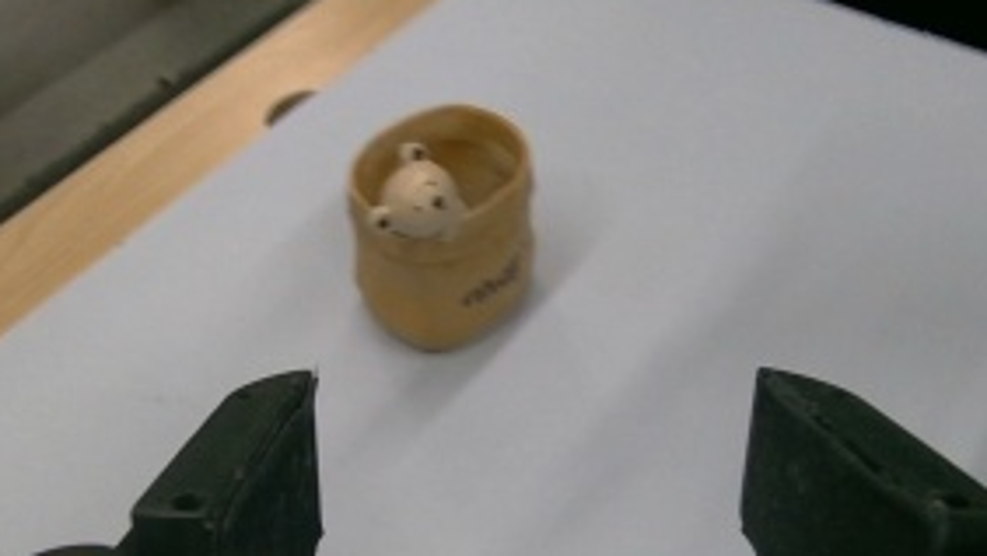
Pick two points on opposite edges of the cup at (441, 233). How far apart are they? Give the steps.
Actual size ≈ 10.5 cm
Opposite edges: (441, 110), (441, 347)
Apparent size = 347 − 110 = 237 px
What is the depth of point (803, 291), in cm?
35.7
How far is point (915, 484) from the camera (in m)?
0.07
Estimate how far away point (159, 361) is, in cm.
36.7
